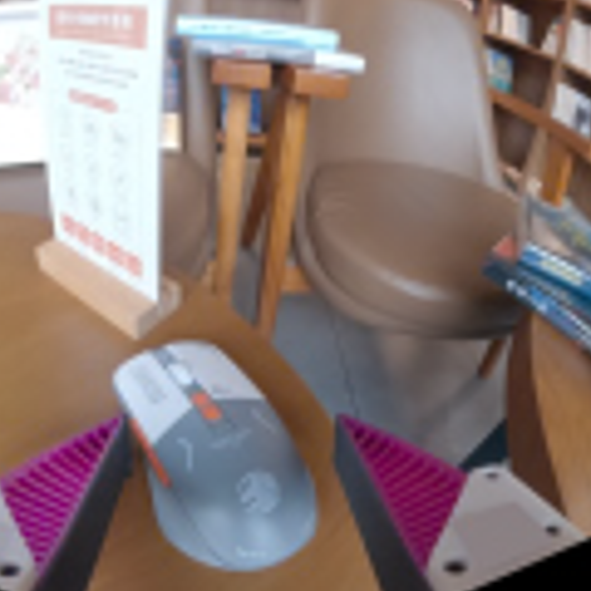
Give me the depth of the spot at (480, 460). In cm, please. 58.2cm
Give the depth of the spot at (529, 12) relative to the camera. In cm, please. 191.4cm
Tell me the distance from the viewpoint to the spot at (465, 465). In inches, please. 24.3in
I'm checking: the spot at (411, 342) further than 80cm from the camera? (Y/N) Y
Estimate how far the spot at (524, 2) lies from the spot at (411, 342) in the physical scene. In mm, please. 2354mm
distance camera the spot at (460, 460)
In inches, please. 35.5in
